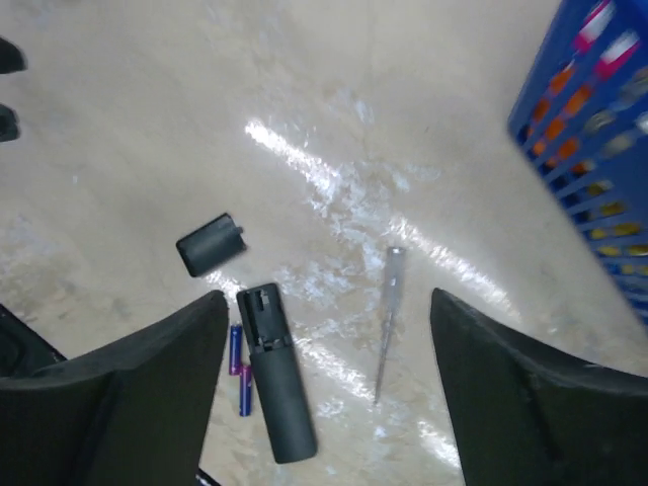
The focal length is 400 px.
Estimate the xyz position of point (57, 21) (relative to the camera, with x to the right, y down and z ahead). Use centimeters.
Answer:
(-27.6, -22.8, 39.5)

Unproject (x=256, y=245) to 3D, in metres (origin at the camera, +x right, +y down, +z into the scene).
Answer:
(-0.067, -0.003, 0.356)

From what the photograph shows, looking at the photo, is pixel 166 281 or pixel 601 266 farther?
pixel 166 281

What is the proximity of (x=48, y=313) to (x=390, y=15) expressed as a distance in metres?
0.424

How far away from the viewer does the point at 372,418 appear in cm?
33.6

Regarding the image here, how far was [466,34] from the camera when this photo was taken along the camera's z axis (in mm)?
343

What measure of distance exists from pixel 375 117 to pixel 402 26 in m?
0.086

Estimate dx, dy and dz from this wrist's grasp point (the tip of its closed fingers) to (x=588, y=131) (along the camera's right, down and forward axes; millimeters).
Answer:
(146, -84, 72)

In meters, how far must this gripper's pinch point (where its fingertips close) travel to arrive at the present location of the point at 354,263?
0.196

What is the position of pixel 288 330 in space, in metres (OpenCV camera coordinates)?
(-0.038, 0.070, 0.345)

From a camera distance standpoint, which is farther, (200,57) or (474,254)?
(200,57)

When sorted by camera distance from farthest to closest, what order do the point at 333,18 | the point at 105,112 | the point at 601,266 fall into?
the point at 105,112 > the point at 333,18 > the point at 601,266

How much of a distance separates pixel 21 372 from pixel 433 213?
408 mm

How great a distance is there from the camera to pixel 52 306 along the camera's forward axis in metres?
0.379

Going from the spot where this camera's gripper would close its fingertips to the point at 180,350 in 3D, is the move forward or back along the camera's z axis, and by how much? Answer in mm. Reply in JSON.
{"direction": "back", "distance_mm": 49}

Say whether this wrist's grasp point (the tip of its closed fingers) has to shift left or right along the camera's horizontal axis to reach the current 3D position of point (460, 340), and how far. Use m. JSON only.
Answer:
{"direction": "right", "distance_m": 0.037}

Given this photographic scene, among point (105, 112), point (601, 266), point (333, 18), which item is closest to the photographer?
point (601, 266)

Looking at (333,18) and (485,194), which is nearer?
(485,194)

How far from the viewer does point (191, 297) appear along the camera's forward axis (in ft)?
1.187

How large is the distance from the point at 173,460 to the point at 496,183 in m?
0.314

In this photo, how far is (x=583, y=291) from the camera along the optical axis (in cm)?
32.0

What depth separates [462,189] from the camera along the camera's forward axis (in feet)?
1.103

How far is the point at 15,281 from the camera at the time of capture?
0.386 m

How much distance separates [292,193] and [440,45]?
0.604 feet

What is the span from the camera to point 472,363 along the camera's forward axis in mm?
101

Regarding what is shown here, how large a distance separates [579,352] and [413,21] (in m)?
0.314

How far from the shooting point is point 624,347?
1.028ft
